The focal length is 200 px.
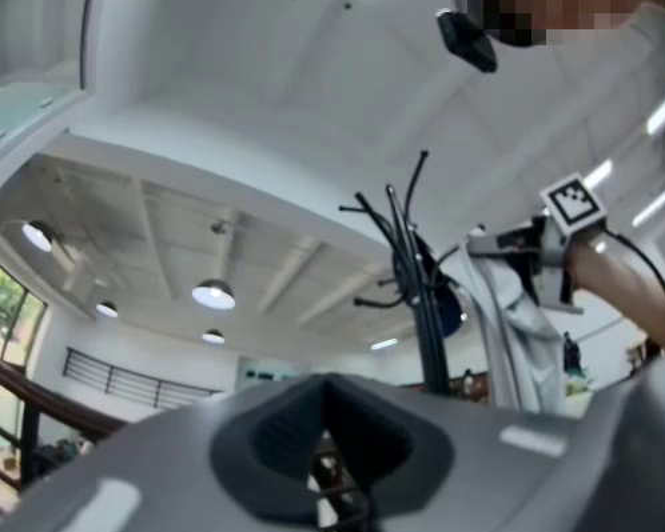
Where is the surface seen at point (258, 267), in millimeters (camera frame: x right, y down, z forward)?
(-1588, 22, 4143)

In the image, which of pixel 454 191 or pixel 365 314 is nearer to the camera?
pixel 454 191

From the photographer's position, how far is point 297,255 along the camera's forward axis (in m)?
3.807

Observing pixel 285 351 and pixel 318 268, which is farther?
pixel 285 351

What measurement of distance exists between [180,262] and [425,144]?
4893 millimetres

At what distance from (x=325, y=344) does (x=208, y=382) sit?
3.875m

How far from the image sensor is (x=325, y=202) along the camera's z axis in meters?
1.340

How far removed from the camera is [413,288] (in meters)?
0.395

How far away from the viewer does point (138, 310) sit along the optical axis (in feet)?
12.868

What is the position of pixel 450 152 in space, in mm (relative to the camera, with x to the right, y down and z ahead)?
(1609, -1547, 2344)

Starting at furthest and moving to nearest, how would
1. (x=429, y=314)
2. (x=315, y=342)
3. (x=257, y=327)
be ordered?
(x=315, y=342), (x=257, y=327), (x=429, y=314)

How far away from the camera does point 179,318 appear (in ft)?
14.848

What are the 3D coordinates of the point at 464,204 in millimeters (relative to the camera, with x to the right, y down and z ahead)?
(2106, -994, 2873)

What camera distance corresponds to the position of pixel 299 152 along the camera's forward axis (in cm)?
154.7

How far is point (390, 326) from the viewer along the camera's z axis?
20.275 ft

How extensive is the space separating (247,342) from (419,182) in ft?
18.841

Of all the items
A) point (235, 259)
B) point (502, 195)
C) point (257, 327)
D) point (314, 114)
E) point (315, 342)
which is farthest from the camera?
point (315, 342)

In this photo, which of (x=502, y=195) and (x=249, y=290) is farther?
(x=249, y=290)

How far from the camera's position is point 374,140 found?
2292mm

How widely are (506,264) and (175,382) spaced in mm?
6142

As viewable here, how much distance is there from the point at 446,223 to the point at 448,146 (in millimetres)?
1086

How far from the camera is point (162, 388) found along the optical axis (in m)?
3.466

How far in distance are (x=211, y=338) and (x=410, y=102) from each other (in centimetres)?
594.3
